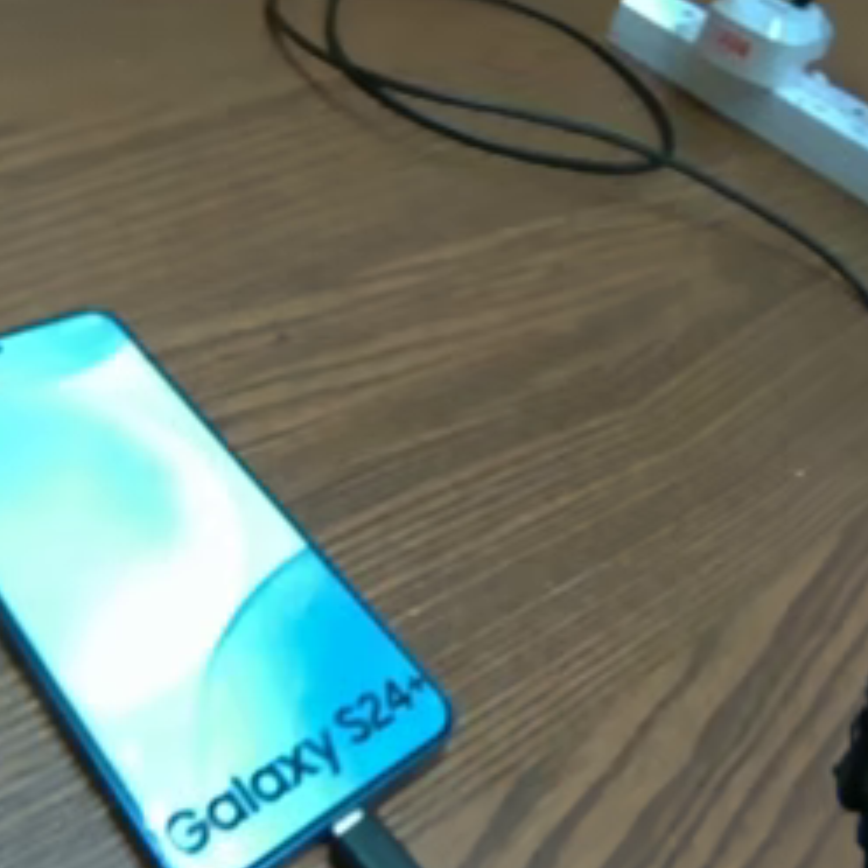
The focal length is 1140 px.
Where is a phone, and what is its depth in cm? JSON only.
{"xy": [159, 593], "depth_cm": 26.4}
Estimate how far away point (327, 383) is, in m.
0.349
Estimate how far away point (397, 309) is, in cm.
38.7
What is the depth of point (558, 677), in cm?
28.5
